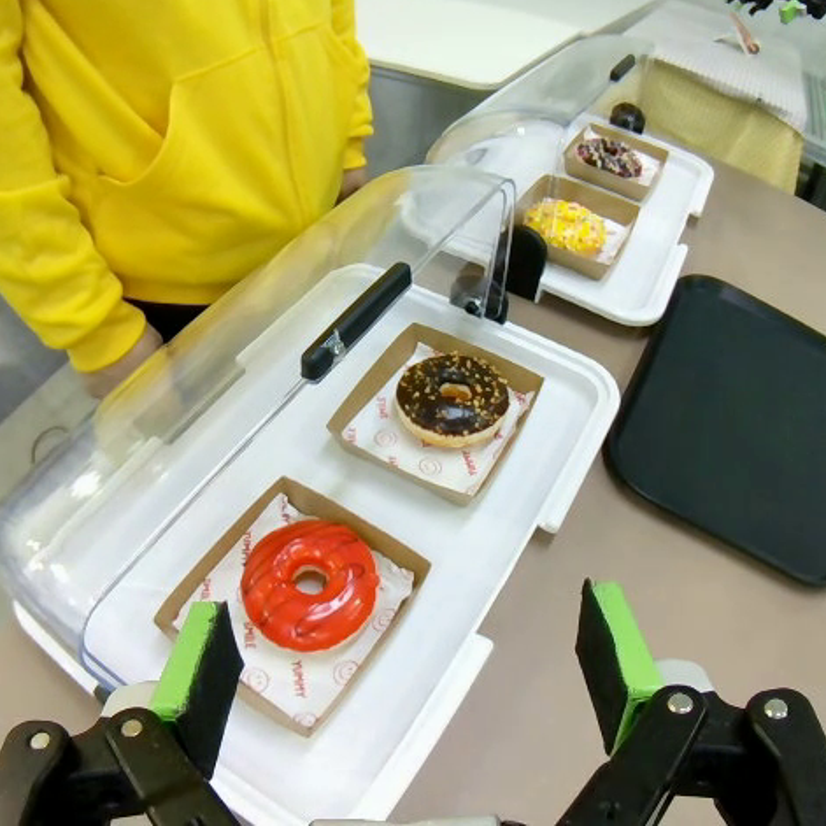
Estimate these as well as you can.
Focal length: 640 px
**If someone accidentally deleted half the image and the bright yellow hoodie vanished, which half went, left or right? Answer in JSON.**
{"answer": "left"}

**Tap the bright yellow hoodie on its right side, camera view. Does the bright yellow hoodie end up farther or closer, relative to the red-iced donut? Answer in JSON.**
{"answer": "farther"}

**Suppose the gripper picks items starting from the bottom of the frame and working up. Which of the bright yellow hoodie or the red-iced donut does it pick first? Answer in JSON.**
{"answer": "the red-iced donut"}

